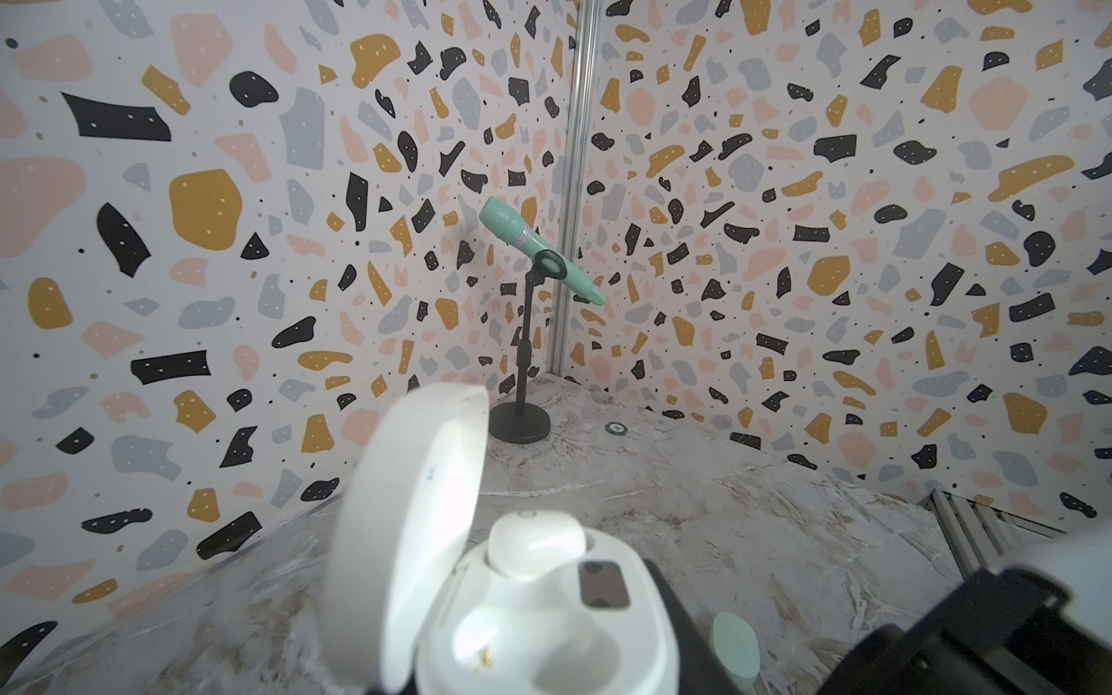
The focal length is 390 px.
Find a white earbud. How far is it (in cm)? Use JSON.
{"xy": [534, 541], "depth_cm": 8.1}
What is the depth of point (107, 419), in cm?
32.7
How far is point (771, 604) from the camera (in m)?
0.43
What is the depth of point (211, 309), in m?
0.37
